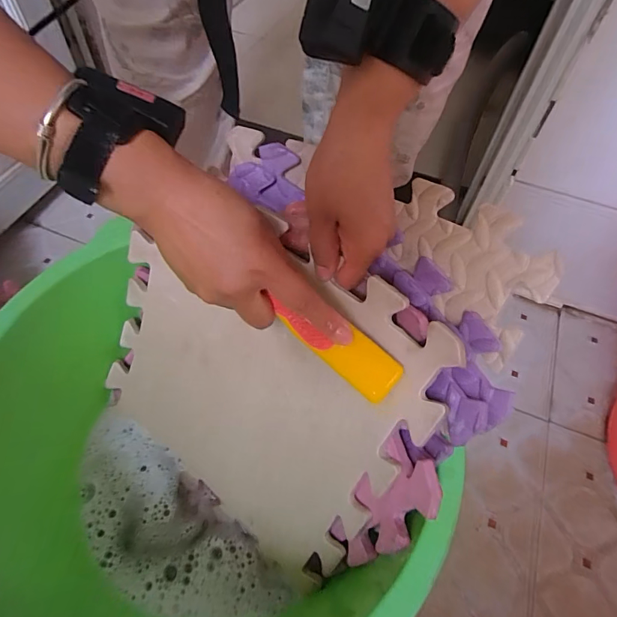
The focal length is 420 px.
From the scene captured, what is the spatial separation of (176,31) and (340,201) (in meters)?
0.271

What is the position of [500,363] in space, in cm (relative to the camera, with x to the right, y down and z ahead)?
(13.1, 3.8, 28.7)

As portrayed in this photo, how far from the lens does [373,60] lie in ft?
0.789

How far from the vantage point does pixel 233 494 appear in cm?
41.5

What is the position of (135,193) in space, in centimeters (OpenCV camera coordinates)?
(-10.7, -7.1, 25.9)

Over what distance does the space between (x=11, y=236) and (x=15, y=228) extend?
15 millimetres

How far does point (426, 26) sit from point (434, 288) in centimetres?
16.7

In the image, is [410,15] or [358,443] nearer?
[410,15]

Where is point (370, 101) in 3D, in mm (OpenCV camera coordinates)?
(36, -120, 244)

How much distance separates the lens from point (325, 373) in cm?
33.1

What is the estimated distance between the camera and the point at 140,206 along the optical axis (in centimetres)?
26.5

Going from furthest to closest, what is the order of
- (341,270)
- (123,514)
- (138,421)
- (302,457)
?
(138,421), (123,514), (302,457), (341,270)

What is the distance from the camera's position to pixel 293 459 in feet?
1.198

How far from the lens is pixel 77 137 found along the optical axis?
0.775 ft

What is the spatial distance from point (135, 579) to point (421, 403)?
316 millimetres

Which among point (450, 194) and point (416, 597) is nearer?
point (416, 597)

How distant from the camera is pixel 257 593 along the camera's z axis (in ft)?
1.253

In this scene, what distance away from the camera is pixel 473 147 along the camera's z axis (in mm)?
722

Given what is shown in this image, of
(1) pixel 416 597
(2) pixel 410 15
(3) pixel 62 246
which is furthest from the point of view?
(3) pixel 62 246

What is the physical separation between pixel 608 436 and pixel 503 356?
372 millimetres

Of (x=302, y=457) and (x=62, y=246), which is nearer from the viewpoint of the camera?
(x=302, y=457)

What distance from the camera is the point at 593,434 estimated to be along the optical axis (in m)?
0.542

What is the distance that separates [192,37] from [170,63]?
0.032 m
